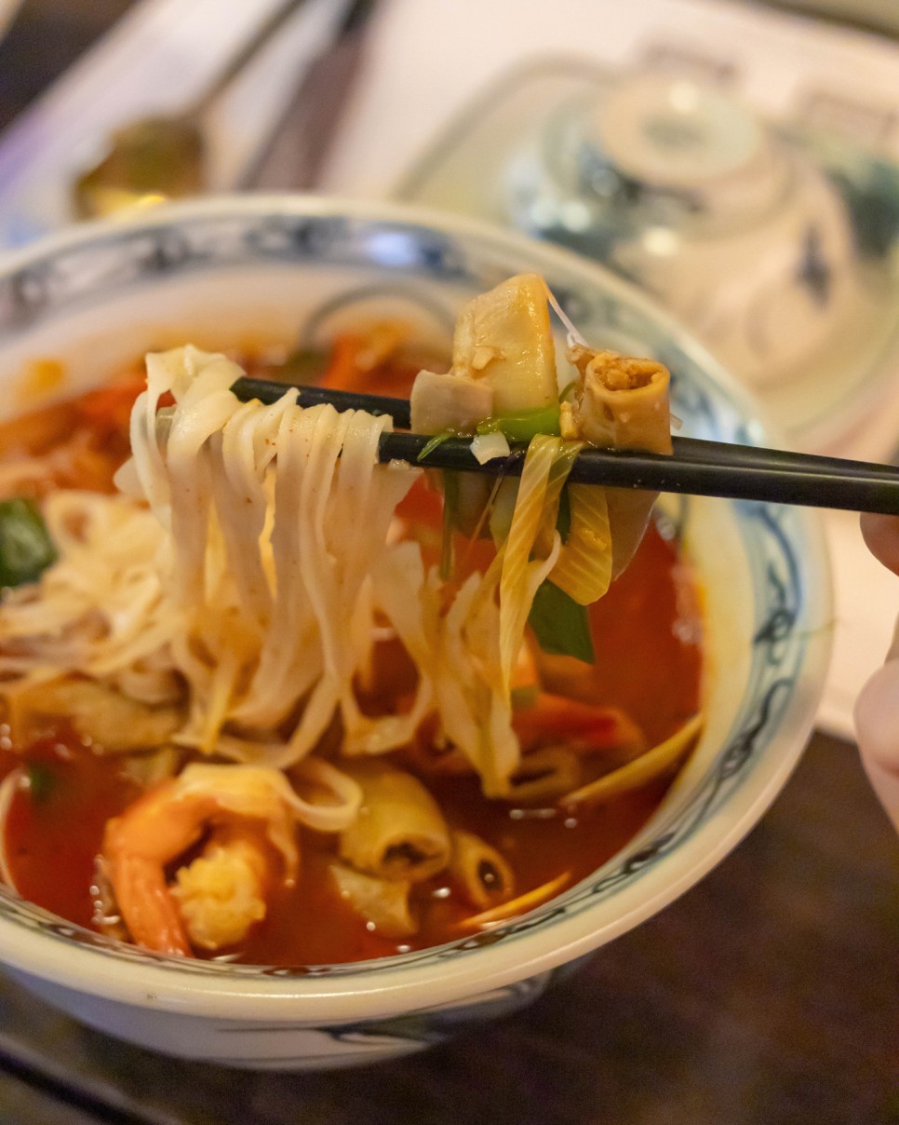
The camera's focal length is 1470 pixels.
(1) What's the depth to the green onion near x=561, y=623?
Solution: Approx. 299 millimetres
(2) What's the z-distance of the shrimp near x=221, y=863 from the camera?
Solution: Approx. 303 millimetres
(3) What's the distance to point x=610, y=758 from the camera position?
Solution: Approx. 334 millimetres
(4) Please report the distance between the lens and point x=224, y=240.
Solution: Approx. 400 millimetres
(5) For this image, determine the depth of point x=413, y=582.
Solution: Approx. 312 millimetres
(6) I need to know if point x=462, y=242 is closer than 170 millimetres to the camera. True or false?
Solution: False
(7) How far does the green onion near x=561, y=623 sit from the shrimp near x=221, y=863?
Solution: Approx. 86 millimetres
